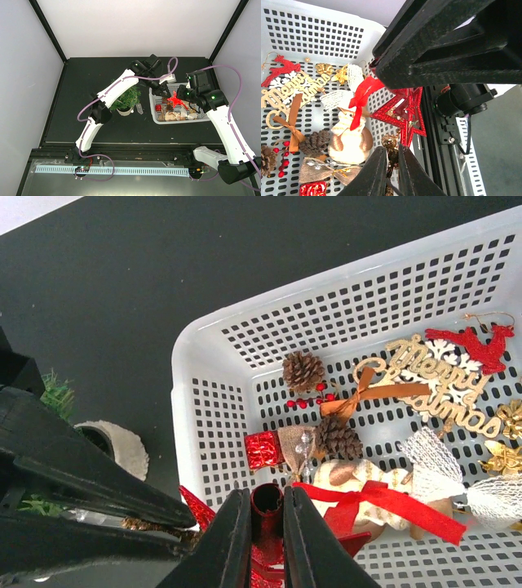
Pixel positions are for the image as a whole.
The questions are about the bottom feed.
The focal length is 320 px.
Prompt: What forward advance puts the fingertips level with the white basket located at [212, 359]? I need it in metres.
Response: 0.238 metres

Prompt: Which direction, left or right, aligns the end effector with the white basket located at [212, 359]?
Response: left

